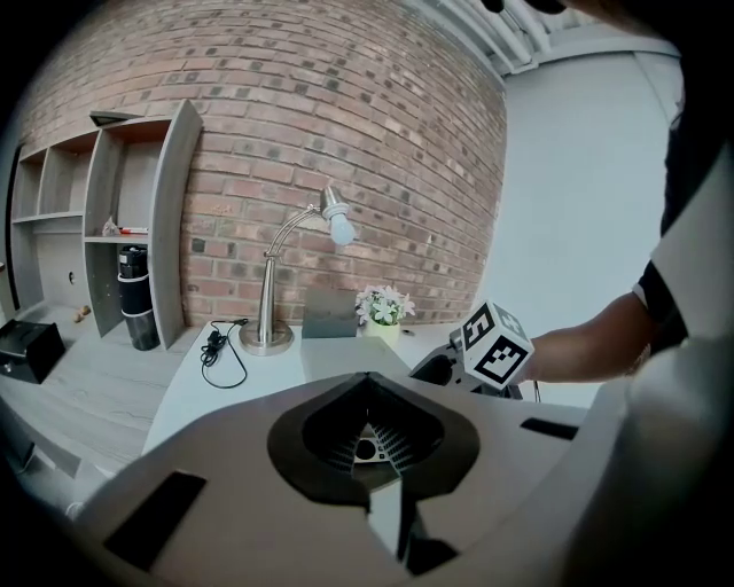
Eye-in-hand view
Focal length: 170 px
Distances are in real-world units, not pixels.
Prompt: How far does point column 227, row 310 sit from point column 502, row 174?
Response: 156.1 centimeters

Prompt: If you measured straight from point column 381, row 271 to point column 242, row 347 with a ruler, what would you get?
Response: 51.3 centimeters

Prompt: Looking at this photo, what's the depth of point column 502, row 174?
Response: 79.4 centimeters

